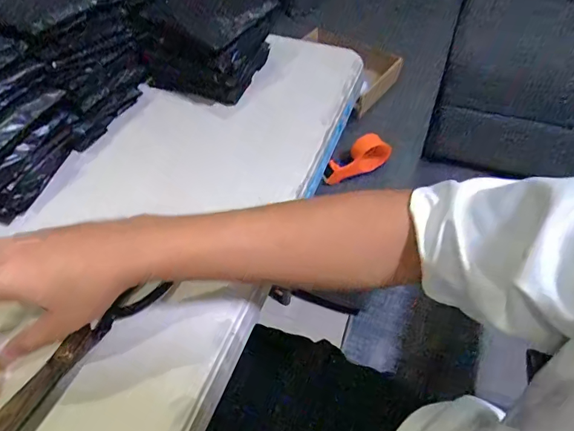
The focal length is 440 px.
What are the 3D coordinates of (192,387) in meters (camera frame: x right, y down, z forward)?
(-0.080, 0.145, 0.368)

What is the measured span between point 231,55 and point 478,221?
388mm

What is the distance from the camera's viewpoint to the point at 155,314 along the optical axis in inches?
16.31

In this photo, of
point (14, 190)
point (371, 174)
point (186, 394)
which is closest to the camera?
point (186, 394)

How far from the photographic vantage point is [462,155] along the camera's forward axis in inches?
42.34

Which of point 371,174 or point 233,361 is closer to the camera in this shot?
point 233,361

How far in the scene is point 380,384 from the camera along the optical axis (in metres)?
0.60

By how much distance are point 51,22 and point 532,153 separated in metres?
0.97

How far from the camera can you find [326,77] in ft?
2.41

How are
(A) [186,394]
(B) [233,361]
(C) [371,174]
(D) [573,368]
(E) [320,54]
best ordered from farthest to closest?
(C) [371,174] > (E) [320,54] > (B) [233,361] > (A) [186,394] > (D) [573,368]

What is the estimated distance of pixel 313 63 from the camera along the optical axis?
72.6 cm

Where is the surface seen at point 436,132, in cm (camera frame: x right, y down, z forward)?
(33.6, -18.7, 103.0)

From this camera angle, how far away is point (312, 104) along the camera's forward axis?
1.889ft

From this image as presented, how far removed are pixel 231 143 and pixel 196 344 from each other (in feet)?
1.04

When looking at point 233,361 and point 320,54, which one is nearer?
point 233,361

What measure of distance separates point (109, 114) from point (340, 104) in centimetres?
32.4

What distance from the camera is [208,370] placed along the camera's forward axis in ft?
1.25

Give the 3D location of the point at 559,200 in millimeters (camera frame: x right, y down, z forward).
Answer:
(171, -10, 292)

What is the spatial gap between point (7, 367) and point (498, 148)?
3.327 ft

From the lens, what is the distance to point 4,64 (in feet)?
1.45

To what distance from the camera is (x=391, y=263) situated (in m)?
0.38

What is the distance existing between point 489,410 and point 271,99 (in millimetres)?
452

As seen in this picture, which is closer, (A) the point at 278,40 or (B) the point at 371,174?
(A) the point at 278,40
